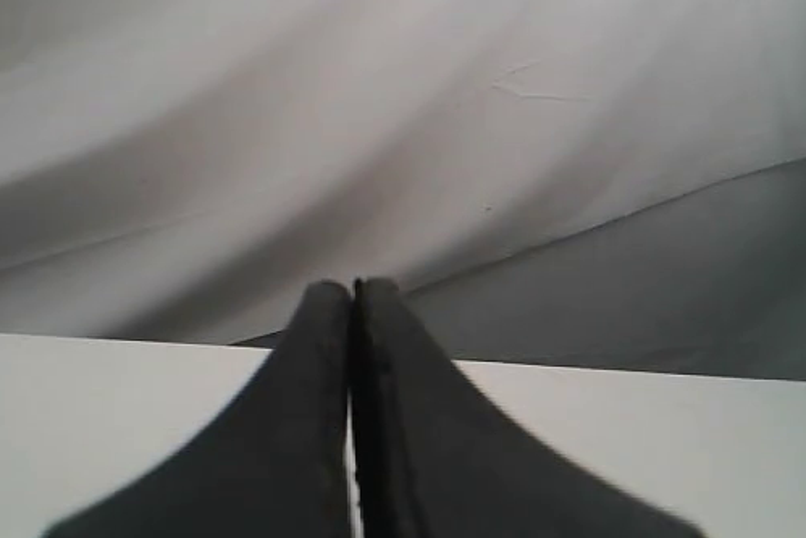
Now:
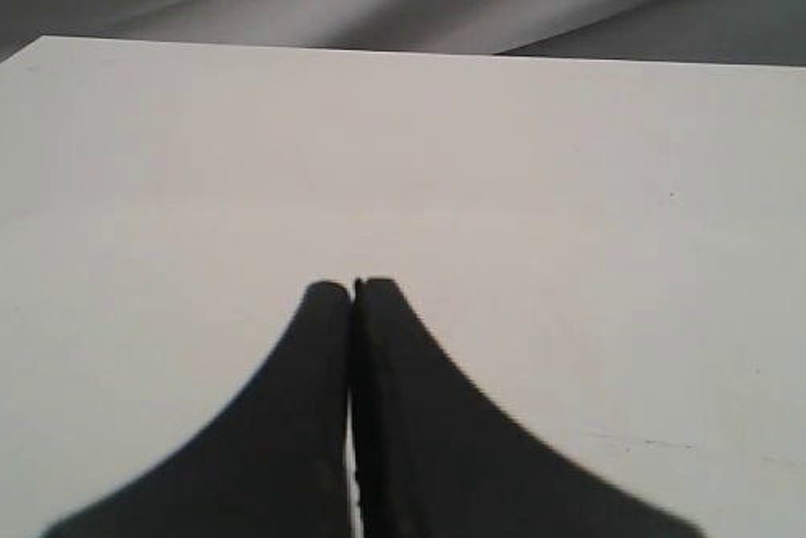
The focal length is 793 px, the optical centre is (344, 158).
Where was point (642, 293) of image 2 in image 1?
out of view
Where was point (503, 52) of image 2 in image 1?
hidden
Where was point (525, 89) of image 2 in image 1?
hidden
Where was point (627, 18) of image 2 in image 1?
[414, 295]
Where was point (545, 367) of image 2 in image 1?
out of view
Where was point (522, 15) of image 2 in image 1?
hidden
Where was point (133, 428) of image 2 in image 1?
out of view
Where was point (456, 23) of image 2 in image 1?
[267, 295]
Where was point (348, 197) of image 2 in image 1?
hidden
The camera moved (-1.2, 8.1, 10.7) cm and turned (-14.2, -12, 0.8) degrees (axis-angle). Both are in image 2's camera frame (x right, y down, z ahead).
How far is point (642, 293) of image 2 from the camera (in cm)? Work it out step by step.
Match in image 1: out of view, so can't triangulate
Depth by eye ~ 41.8 cm
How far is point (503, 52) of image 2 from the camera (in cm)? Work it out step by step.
Match in image 1: hidden, so can't triangulate
Depth by eye ~ 97.7 cm
